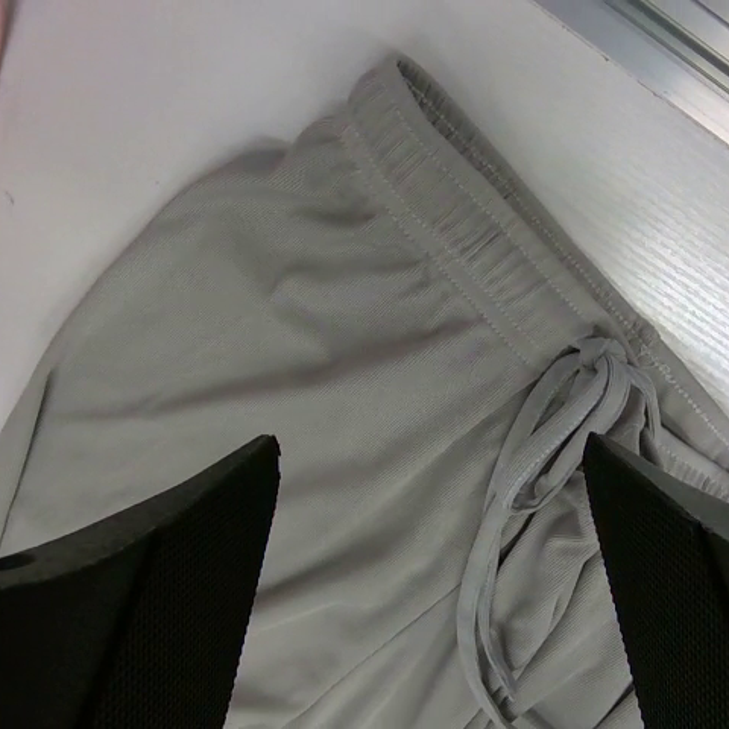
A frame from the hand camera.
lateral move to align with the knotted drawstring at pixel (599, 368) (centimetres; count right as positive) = +6.0
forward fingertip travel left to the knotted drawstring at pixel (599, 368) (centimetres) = 5.4
